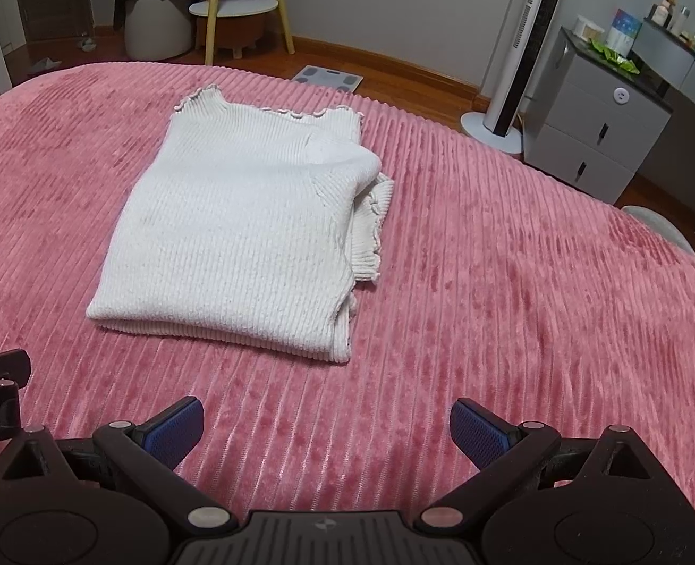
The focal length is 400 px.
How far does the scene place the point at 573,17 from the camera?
1096mm

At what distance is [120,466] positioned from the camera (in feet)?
0.21

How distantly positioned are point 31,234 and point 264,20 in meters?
1.78

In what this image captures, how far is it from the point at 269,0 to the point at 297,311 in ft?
5.85

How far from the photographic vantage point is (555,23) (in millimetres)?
1144

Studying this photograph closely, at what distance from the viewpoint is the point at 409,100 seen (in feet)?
5.14

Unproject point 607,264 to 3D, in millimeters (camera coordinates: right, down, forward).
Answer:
(293, -25, 378)

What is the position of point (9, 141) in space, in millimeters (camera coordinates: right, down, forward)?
(-471, -214, 382)

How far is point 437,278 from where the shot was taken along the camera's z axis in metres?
0.33

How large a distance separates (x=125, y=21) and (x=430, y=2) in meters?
1.39

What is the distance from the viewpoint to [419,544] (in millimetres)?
49

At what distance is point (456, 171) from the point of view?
1.371 feet

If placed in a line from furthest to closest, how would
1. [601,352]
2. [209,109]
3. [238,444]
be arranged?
[209,109]
[601,352]
[238,444]

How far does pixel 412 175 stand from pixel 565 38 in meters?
1.27

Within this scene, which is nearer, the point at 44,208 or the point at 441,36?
the point at 44,208

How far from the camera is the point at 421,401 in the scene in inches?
10.46

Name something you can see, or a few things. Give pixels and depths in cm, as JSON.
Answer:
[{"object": "round white stool", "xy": [235, 13], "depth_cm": 133.0}, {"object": "tower fan", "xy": [517, 45], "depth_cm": 118.8}]

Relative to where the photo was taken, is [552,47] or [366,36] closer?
[552,47]
